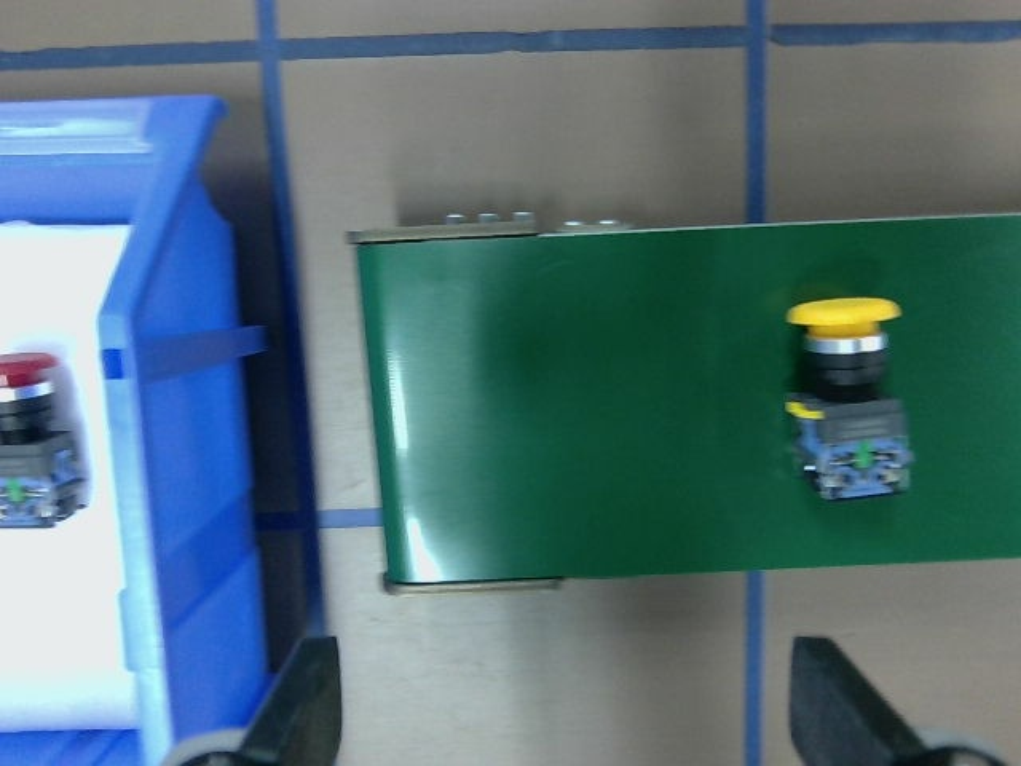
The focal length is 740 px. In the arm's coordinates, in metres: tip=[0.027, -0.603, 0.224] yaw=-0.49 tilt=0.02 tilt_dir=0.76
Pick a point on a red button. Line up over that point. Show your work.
Red button: pixel (19, 367)
Where the gripper would land: (543, 481)
Offset right in the picture ≈ -0.234 m
Offset up in the picture ≈ 0.053 m
Picture right, in the arm's axes = (cos(yaw), sin(yaw)) = (cos(-0.49), sin(-0.49)) = (0.882, -0.471)
Picture up, in the arm's axes = (-sin(yaw), cos(yaw)) = (0.471, 0.882)
Move = offset right × picture right + offset up × picture up = -0.234 × (0.882, -0.471) + 0.053 × (0.471, 0.882) = (-0.181, 0.157) m
Target = tip + move = (0.027, -0.603) + (-0.181, 0.157) = (-0.154, -0.446) m
Distance to move = √((-0.181)² + 0.157²) = 0.240 m
Lined up before the move (within 0.02 m)? 0.240 ≥ 0.02, so no
